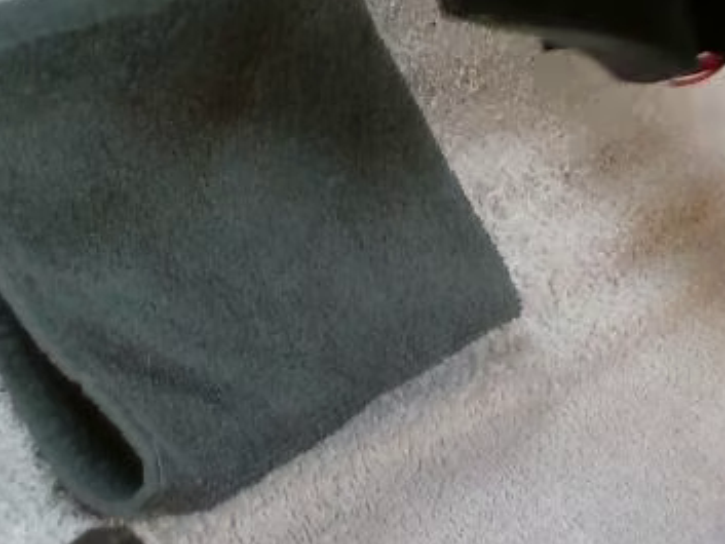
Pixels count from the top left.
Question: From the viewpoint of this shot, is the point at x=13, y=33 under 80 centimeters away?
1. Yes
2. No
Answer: 1.

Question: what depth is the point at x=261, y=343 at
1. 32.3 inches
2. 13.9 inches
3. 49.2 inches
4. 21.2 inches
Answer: 2.

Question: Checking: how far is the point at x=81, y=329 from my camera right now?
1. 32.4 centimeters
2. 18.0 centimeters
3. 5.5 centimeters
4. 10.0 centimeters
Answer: 1.

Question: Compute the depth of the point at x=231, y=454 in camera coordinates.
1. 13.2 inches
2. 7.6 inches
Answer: 1.

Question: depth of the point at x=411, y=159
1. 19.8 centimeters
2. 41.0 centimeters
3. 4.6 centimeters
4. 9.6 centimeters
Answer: 2.

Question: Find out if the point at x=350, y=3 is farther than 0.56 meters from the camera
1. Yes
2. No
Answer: 2.

